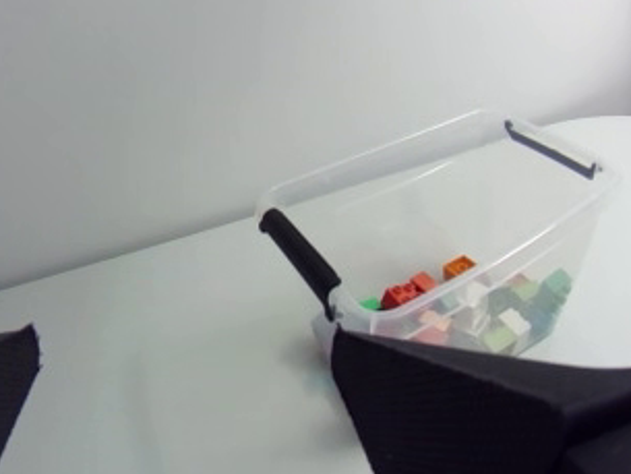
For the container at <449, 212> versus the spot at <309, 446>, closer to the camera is the spot at <309, 446>.
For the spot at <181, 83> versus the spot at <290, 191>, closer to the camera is the spot at <290, 191>.
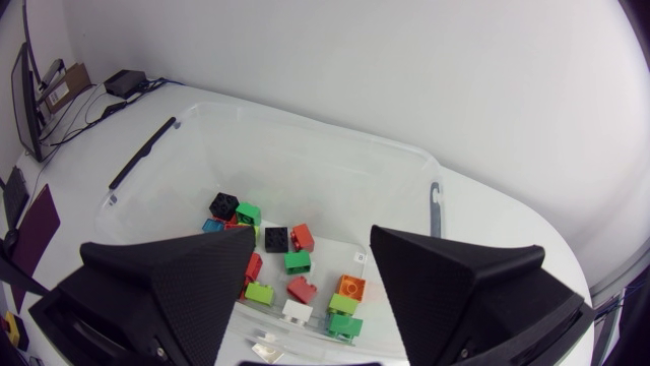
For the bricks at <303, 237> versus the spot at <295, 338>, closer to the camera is the spot at <295, 338>.
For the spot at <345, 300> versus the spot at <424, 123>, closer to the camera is the spot at <345, 300>.
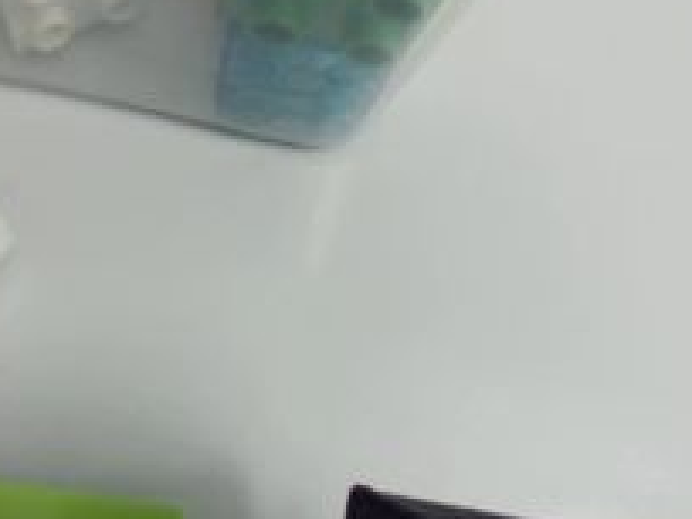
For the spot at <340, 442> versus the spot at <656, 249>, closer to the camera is the spot at <340, 442>.
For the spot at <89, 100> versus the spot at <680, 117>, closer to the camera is the spot at <89, 100>.
